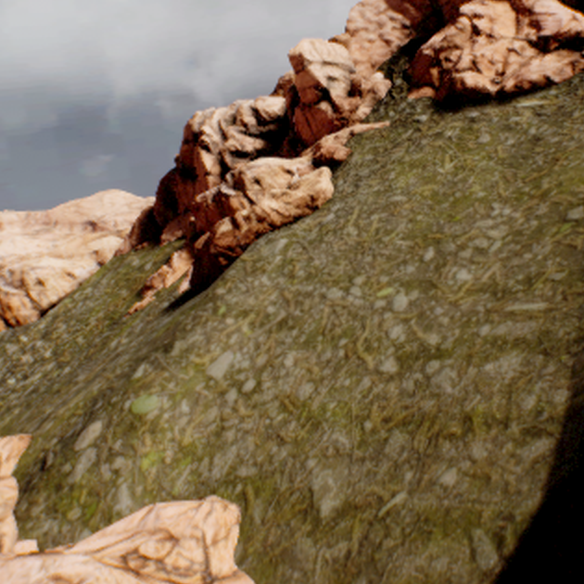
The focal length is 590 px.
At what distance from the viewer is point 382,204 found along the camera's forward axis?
33.8 meters

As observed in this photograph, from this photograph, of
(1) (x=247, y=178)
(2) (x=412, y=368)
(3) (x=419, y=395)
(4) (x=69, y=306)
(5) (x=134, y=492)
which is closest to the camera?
(3) (x=419, y=395)

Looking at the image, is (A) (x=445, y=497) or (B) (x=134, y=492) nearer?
(A) (x=445, y=497)

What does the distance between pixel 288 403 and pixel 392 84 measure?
31293mm

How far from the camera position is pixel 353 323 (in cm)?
2746

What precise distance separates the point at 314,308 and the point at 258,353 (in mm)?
3312

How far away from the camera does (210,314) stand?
3269cm

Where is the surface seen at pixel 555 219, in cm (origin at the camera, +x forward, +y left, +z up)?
(2498, -1168, 321)

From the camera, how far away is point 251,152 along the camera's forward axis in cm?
5885

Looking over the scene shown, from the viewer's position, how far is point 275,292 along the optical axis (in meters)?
32.0

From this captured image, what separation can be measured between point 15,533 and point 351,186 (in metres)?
24.1

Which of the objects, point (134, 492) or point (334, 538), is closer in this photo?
point (334, 538)

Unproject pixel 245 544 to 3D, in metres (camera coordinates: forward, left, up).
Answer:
(21.33, 1.31, -7.82)

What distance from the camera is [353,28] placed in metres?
52.5

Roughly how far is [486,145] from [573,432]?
22.3m

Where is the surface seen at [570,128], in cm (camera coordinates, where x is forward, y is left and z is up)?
(3058, -1557, 907)

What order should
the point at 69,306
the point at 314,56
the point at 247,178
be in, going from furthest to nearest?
the point at 69,306 → the point at 314,56 → the point at 247,178

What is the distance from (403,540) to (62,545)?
13852mm

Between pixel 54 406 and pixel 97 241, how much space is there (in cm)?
3799

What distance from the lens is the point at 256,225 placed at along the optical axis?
37.6 meters

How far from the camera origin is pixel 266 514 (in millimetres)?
21883

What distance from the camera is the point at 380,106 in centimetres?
4545

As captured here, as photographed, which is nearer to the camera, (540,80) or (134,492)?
(134,492)
